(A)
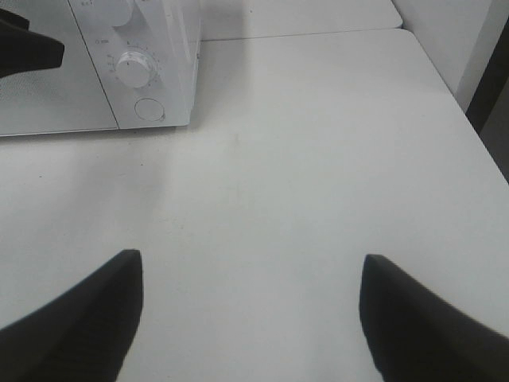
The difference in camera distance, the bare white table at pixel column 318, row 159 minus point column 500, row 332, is 0.149 meters.
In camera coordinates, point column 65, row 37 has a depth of 0.418 meters.
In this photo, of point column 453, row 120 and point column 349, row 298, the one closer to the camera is point column 349, row 298.
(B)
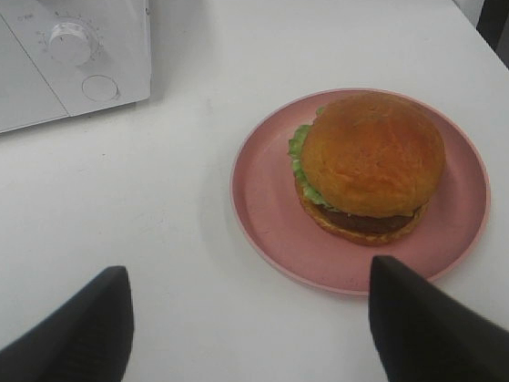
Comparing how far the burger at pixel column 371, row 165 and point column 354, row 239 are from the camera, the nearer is the burger at pixel column 371, row 165.
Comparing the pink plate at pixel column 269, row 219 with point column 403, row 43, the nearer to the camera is the pink plate at pixel column 269, row 219.
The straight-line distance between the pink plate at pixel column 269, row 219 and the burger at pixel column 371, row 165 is 0.123 meters.
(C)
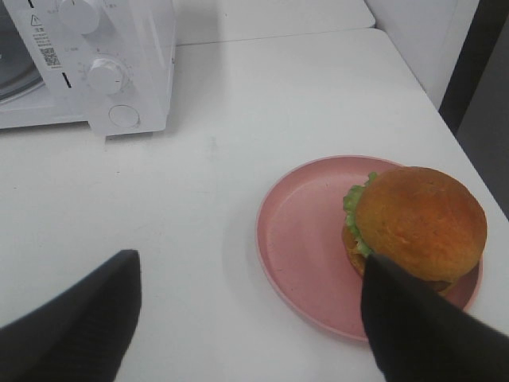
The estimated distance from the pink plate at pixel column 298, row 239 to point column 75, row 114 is 0.313 meters.
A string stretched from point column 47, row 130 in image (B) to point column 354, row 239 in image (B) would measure 0.355 meters.
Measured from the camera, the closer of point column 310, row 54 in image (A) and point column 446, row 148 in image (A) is point column 446, row 148 in image (A).
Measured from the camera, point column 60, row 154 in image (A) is 0.521 meters away.
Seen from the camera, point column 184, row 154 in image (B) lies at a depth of 0.468 meters.
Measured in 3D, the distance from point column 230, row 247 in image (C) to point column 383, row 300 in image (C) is 0.319 meters.
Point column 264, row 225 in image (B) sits 0.402 meters from the camera.
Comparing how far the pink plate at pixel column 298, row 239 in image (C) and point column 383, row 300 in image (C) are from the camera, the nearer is point column 383, row 300 in image (C).
